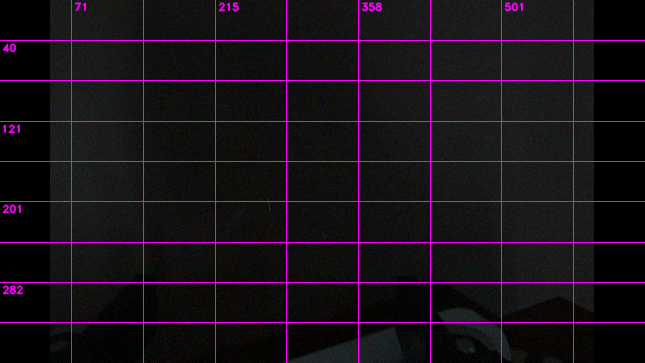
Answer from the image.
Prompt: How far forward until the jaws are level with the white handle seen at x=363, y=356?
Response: 2.0 cm.

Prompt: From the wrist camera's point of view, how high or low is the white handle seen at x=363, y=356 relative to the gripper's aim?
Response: 4.3 cm down.

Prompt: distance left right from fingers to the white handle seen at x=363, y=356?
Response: 3.8 cm right.

